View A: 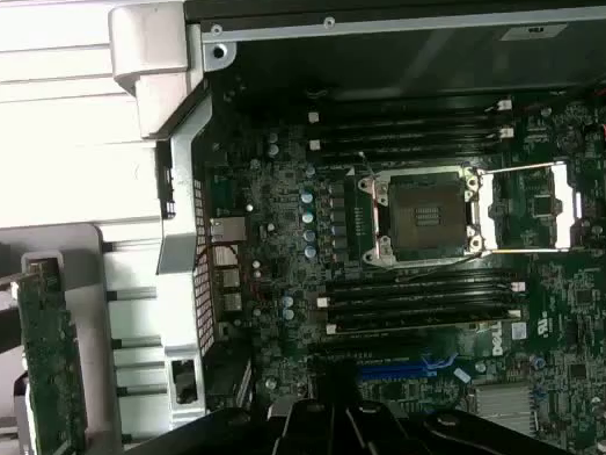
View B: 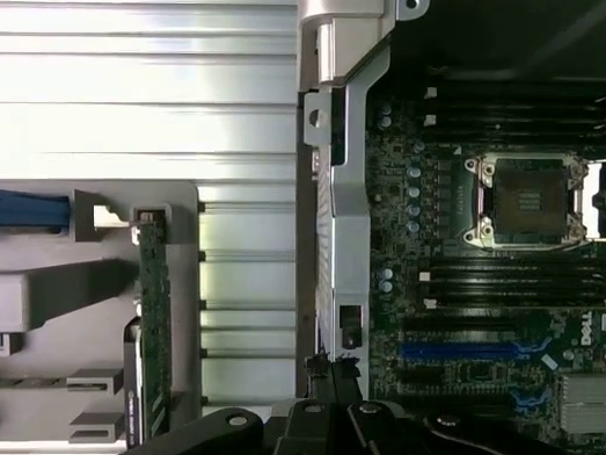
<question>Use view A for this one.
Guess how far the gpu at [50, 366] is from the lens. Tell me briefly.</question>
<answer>30.6 centimetres, roughly.</answer>
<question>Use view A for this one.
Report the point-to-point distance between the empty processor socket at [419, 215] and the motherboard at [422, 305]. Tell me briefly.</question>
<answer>7.0 centimetres</answer>
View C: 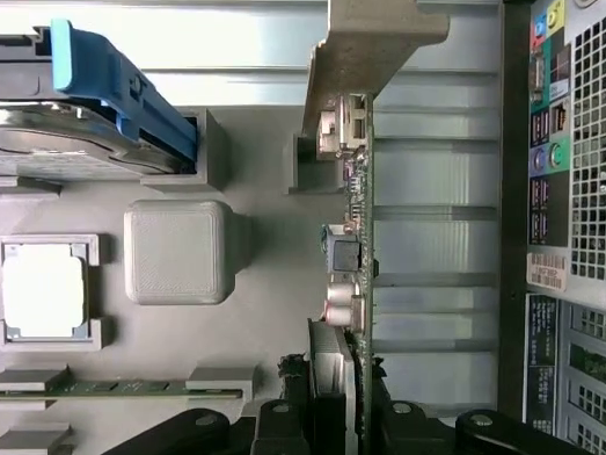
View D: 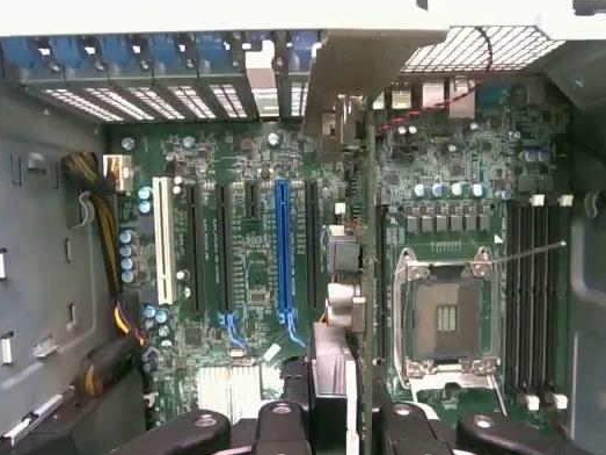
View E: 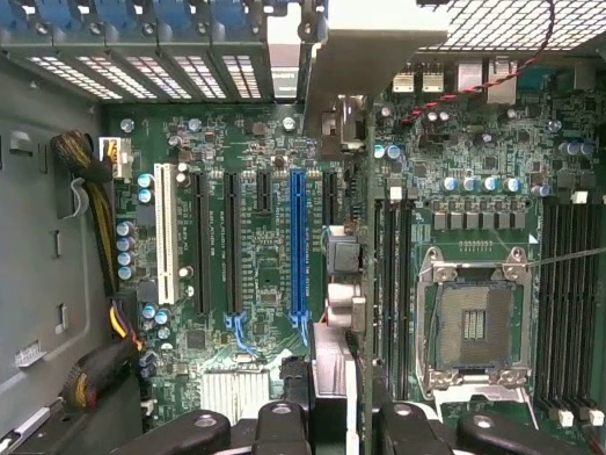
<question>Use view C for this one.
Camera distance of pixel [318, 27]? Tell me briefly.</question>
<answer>26.7 centimetres.</answer>
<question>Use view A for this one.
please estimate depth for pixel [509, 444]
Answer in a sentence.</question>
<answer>It's roughly 9.1 centimetres from the lens.</answer>
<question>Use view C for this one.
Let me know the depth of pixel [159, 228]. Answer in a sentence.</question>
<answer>Pixel [159, 228] sits about 12.3 centimetres away.</answer>
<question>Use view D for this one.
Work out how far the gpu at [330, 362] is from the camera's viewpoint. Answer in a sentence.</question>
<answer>The depth is 12.4 centimetres.</answer>
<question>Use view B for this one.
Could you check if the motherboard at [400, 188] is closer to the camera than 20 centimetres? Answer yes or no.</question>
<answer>No.</answer>
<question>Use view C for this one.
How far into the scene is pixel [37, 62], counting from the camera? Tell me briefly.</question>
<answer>Roughly 11.3 centimetres from the viewpoint.</answer>
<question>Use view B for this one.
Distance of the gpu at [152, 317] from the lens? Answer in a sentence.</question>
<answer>It's 30.2 centimetres away.</answer>
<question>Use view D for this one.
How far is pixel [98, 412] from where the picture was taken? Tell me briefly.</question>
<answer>Approximately 23.9 centimetres.</answer>
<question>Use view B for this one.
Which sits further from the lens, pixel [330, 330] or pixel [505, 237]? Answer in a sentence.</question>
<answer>That's pixel [505, 237].</answer>
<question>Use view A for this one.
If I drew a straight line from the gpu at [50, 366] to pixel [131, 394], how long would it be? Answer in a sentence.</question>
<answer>They're about 8.1 centimetres apart.</answer>
